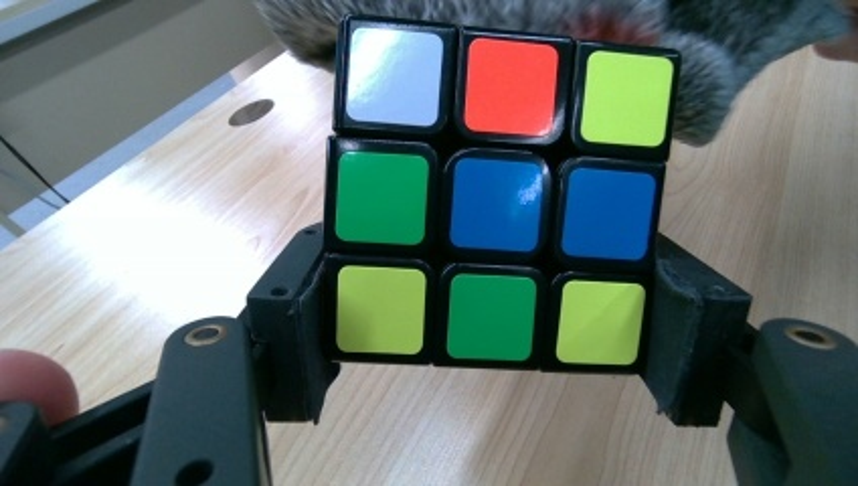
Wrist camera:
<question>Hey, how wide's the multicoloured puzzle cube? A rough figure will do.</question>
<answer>6 cm.</answer>
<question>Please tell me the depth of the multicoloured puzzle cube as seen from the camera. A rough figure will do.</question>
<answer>8 cm.</answer>
